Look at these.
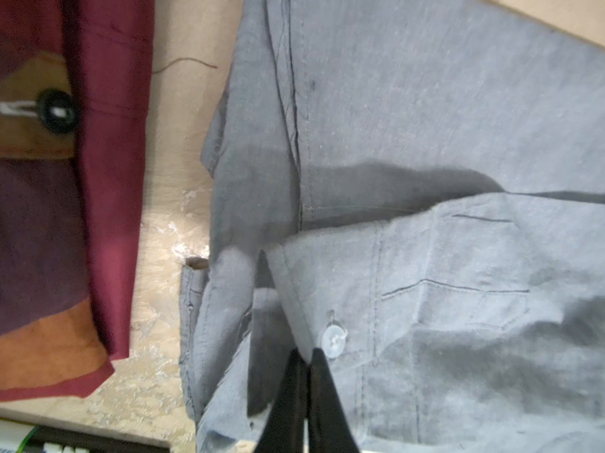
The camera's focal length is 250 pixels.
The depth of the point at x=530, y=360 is 14.7 cm.
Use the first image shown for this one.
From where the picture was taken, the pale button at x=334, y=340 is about 11.2 cm away.
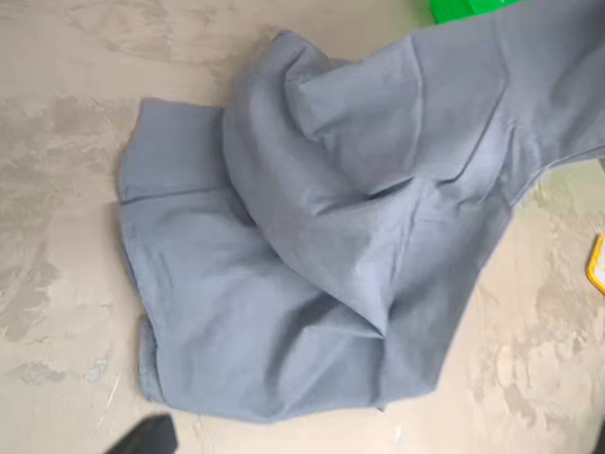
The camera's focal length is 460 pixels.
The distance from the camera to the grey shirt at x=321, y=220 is 39.2 cm.
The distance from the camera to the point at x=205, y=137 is 50.9 cm.
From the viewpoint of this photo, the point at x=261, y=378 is 42.9 cm away.
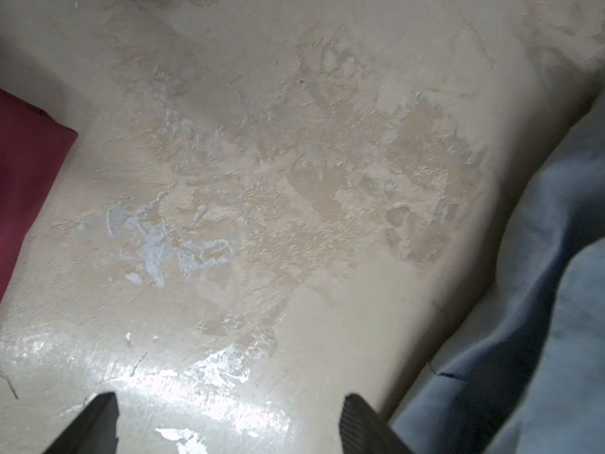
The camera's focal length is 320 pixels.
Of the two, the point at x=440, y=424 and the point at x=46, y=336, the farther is the point at x=440, y=424.
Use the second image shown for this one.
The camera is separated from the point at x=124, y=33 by 52.6 cm.
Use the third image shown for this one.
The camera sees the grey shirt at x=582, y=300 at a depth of 20.5 cm.
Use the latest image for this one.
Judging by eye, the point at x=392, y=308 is 22.2 cm from the camera.
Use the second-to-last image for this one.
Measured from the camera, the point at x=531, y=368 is 52.2 cm away.
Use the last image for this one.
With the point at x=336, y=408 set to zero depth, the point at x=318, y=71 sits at -4.4 cm.
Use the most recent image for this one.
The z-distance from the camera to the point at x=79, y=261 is 13.7 cm.
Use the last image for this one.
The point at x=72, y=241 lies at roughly 13.4 cm from the camera.
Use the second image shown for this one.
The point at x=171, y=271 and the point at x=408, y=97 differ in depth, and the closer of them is the point at x=408, y=97.
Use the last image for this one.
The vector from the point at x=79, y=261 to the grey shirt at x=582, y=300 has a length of 25.8 cm.
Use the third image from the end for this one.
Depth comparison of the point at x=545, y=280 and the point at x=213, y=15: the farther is the point at x=545, y=280.
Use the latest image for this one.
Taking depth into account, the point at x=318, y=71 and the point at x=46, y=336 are 18.8 cm apart.
